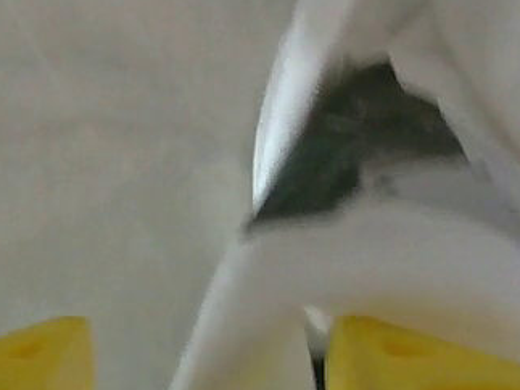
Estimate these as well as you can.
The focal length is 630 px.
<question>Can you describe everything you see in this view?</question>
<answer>A soft-looking white material curves and folds across the right side, with a dark greenish-grey gap or patch showing between its folds. The left side is a plain greyish-beige surface. Two yellow gripper fingertips poke in along the bottom edge, and the picture is rather blurry.</answer>
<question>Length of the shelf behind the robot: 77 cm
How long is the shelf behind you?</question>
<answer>77 cm</answer>
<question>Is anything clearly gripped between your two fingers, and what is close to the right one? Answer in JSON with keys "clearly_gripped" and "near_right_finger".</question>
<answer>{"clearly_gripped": false, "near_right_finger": "white folded material"}</answer>
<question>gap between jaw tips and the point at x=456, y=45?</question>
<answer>13.4 centimetres.</answer>
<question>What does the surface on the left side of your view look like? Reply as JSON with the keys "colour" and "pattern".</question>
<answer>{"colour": "greyish-beige", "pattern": "mostly plain"}</answer>
